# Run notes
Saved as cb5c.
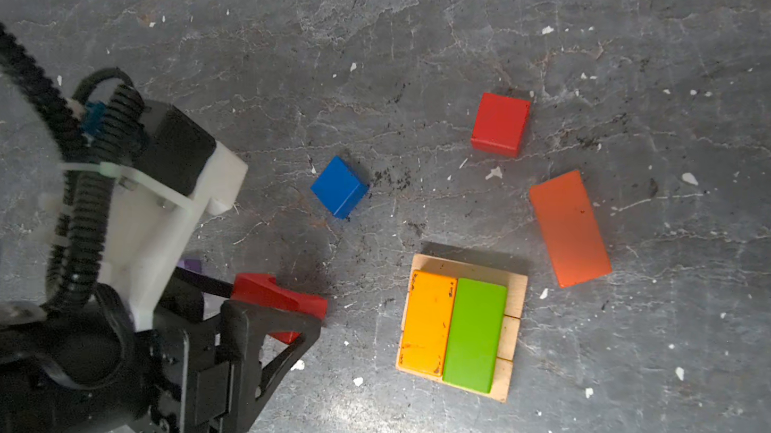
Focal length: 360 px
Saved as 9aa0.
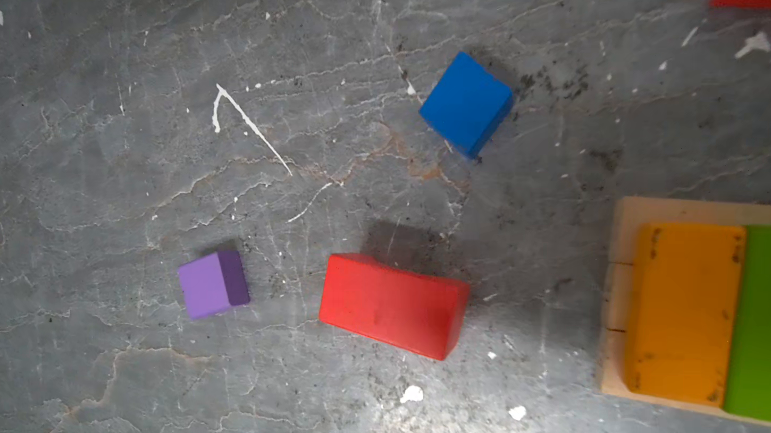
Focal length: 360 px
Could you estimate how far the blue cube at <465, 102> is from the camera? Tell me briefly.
Roughly 15.3 centimeters from the viewpoint.
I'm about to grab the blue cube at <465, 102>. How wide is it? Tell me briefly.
Looks like 3.2 centimeters.
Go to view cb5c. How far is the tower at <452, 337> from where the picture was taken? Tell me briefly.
Maybe 21.5 centimeters.
